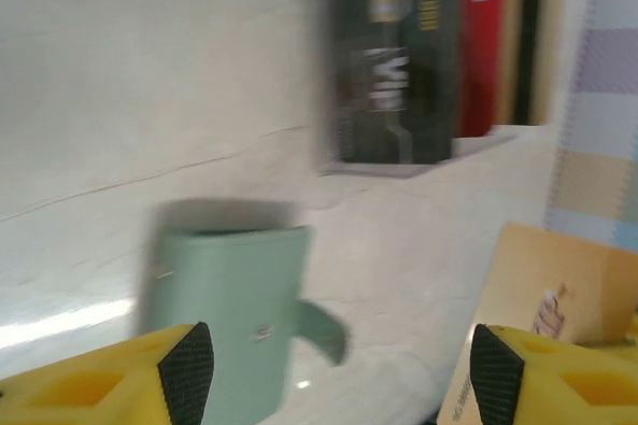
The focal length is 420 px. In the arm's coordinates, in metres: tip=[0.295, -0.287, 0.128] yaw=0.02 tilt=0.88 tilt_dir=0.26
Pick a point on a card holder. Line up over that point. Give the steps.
Card holder: at (227, 305)
Spot straight below the gripper: (123, 232)
Offset right in the picture ~ 0.032 m
Offset up in the picture ~ -0.040 m
Picture right, in the arm's axes = (cos(yaw), sin(yaw)) = (cos(0.02), sin(0.02)) = (1.000, 0.020)
Picture up, in the arm's axes = (-sin(yaw), cos(yaw)) = (-0.020, 1.000)
Move = offset right * picture right + offset up * picture up = 0.032 * (1.000, 0.020) + (-0.040) * (-0.020, 1.000) = (0.033, -0.039) m
Target = tip + move = (0.295, -0.287) + (0.033, -0.039) = (0.328, -0.326) m
Length of the move = sqrt(0.033**2 + (-0.039)**2) = 0.051 m
Lined up already (within 0.02 m)? 0.051 >= 0.02, so no
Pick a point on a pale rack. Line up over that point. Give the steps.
Pale rack: at (402, 170)
Spot straight below the gripper: (123, 232)
Offset right in the picture ~ 0.122 m
Offset up in the picture ~ 0.010 m
Picture right, in the arm's axes = (cos(yaw), sin(yaw)) = (cos(0.02), sin(0.02)) = (1.000, 0.020)
Picture up, in the arm's axes = (-sin(yaw), cos(yaw)) = (-0.020, 1.000)
Move = offset right * picture right + offset up * picture up = 0.122 * (1.000, 0.020) + 0.010 * (-0.020, 1.000) = (0.122, 0.012) m
Target = tip + move = (0.295, -0.287) + (0.122, 0.012) = (0.417, -0.275) m
Length of the move = sqrt(0.122**2 + 0.012**2) = 0.123 m
Lined up already (within 0.02 m)? 0.123 >= 0.02, so no
